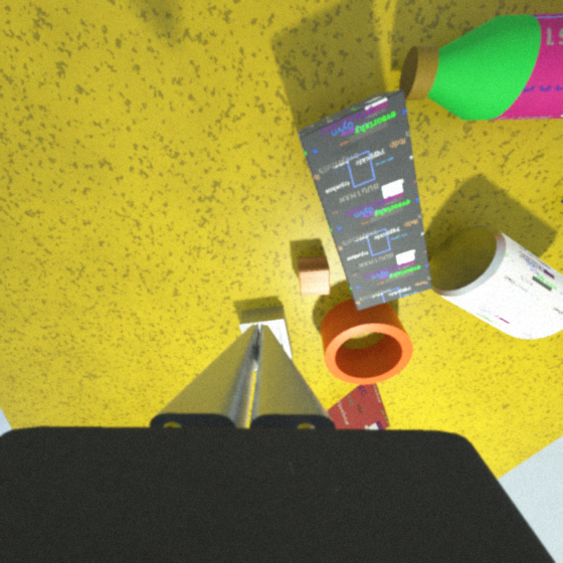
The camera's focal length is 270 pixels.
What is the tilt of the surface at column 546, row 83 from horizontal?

Roughly 18°.

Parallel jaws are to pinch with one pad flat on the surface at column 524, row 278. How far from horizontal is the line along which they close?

Roughly 62°.

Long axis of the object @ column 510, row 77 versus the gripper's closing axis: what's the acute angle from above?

Roughly 2°.

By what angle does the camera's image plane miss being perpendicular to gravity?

Roughly 32°.

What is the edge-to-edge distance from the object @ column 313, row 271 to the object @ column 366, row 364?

Roughly 3.9cm.

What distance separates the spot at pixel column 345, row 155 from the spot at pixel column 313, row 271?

Roughly 11.7cm.

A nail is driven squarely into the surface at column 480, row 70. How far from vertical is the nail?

Roughly 26°.

